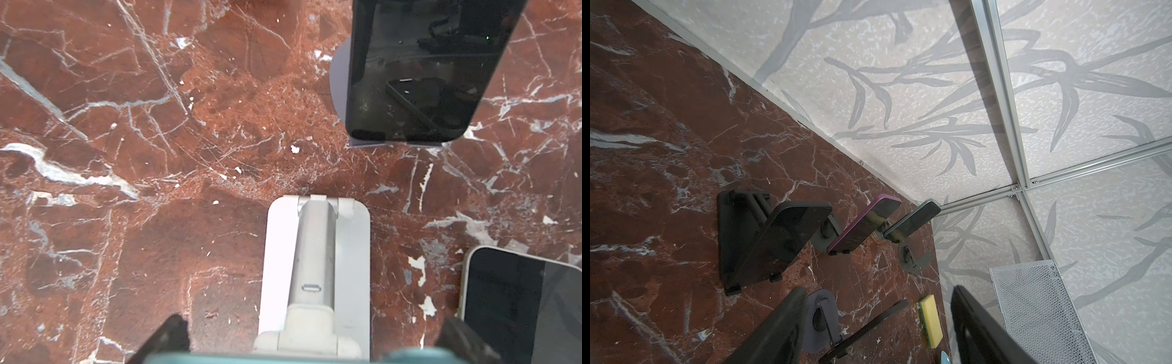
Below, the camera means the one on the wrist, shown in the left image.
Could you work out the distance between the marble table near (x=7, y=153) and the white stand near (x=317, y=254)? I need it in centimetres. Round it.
Around 25 cm, point to point.

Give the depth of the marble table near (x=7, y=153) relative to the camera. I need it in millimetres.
It's about 258 mm away.

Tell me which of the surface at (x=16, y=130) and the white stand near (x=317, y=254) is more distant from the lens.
The surface at (x=16, y=130) is farther.

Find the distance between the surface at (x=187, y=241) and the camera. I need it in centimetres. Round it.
That's 23 cm.

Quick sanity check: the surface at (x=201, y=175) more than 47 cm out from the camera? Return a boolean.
false

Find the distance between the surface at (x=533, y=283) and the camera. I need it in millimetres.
Estimated at 194 mm.

